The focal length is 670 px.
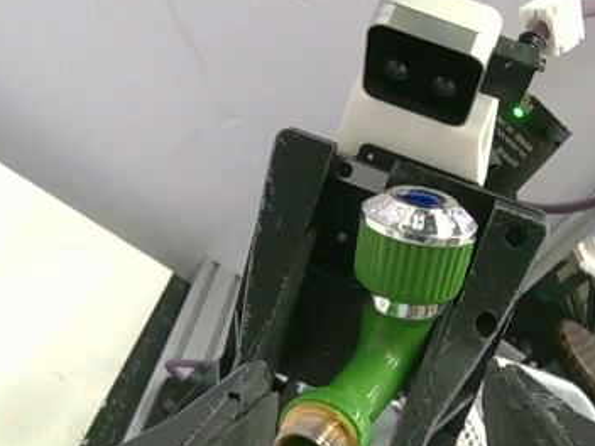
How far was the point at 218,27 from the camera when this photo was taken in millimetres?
685

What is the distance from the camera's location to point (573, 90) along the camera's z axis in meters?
0.679

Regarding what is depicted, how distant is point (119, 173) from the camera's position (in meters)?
0.774

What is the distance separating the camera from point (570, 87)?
678 millimetres

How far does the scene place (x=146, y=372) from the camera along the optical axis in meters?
0.643

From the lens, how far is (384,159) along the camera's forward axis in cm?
25.9

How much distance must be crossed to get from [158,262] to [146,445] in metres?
0.683

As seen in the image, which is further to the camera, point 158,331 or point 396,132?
point 158,331

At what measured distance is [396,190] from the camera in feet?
0.738

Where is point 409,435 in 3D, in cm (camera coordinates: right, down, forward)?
(3.6, 6.9, 20.8)

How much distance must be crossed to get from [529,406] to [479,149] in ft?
0.521

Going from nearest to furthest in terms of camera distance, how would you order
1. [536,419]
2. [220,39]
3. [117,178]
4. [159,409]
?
[536,419]
[159,409]
[220,39]
[117,178]

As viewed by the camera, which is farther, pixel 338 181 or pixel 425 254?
pixel 338 181

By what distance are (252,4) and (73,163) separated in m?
0.267

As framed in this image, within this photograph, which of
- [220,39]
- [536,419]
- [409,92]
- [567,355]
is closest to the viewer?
[536,419]

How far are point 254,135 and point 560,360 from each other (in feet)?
5.200

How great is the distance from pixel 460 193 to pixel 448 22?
0.193ft

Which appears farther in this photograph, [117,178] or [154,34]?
[117,178]

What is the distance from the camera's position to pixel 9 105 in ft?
2.436

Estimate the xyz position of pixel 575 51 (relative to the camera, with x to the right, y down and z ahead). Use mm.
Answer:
(279, -174, 659)

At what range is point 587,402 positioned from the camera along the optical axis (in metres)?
0.951

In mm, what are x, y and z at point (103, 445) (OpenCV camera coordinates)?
(-159, 183, 553)

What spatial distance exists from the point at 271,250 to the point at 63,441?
0.376 m
